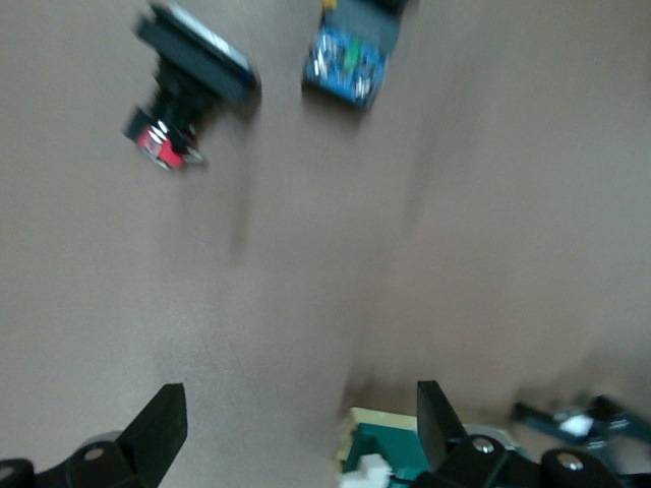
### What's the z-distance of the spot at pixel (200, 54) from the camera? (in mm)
161 millimeters

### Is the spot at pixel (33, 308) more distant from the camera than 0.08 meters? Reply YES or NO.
YES

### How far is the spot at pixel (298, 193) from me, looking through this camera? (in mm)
212 millimeters

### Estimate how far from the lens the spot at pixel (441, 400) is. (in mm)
131 millimeters

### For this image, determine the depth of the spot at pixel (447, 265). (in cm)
23.8 centimeters

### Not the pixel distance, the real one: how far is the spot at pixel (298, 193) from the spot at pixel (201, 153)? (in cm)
5.3 centimeters

